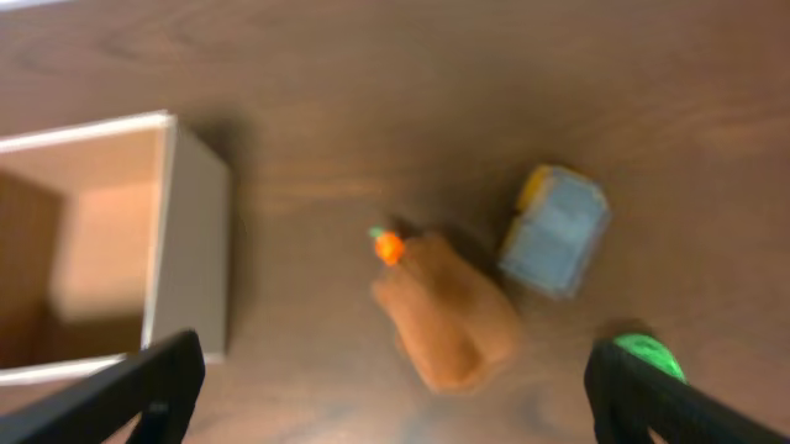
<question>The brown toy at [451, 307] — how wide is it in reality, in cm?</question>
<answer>9.7</answer>
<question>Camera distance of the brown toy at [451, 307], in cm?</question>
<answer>26.4</answer>
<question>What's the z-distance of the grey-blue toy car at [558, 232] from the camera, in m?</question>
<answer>0.278</answer>
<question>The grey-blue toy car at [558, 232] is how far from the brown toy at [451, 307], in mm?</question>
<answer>92</answer>
